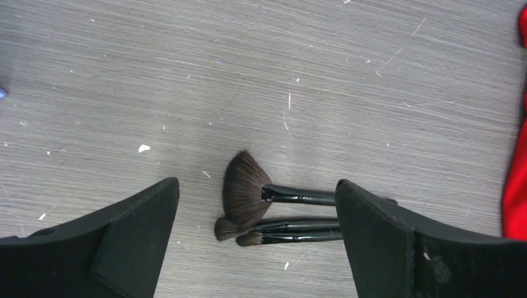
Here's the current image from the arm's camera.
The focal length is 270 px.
Operator: distance gripper fingertips→the handle at column 297, row 226? Give it in mm. A rough figure will do.
Robot: About 138 mm
Operator: whats the distance gripper tips -> the slim black-handled brush at column 255, row 238
Give it in mm. A rough figure will do.
Robot: About 131 mm
